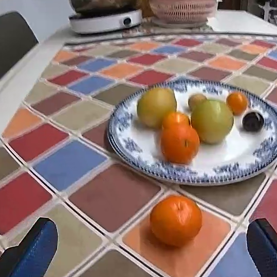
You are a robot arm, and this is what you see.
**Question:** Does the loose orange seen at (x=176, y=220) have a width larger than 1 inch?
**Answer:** Yes

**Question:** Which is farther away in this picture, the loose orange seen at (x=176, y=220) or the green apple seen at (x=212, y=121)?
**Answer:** The green apple

